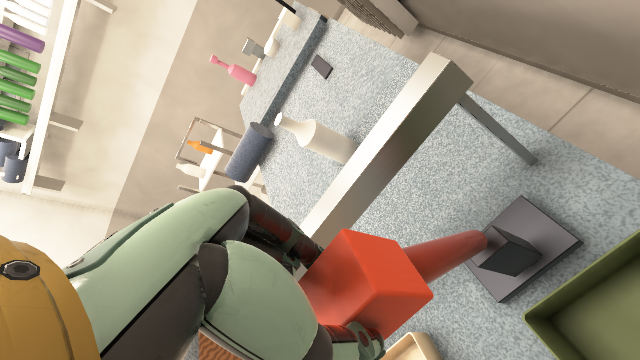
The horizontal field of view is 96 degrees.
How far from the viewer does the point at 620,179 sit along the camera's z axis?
1.262ft

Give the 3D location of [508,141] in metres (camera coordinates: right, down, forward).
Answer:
(0.267, -0.054, 0.411)

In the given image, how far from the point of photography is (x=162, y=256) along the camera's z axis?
64 mm

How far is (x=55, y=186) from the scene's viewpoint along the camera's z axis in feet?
9.460

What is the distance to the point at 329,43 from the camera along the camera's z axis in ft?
3.830

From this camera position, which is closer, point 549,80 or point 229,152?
point 549,80

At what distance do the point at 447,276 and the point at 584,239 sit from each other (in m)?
0.206

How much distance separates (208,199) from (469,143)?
0.581 m

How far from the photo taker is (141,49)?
8.655ft

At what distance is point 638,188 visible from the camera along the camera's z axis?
36.9 cm

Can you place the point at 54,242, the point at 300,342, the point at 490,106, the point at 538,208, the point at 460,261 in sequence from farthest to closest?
the point at 54,242
the point at 490,106
the point at 538,208
the point at 460,261
the point at 300,342

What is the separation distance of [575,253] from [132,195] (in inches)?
158.13

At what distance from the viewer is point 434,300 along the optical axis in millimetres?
532

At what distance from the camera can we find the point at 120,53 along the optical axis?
260.7 cm

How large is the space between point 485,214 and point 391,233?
8.00 inches

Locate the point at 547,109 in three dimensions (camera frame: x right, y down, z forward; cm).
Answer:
(96.6, -29.9, 123.4)

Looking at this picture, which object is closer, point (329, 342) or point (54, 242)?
point (329, 342)

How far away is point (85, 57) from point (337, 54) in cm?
264.2

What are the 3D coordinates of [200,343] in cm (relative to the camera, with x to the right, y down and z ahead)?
(-75.4, 103.1, 183.1)

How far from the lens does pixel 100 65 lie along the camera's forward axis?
8.572ft

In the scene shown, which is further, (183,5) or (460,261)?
(183,5)

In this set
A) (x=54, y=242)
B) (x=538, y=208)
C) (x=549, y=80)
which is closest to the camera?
(x=538, y=208)

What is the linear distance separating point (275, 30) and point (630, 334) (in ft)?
6.131
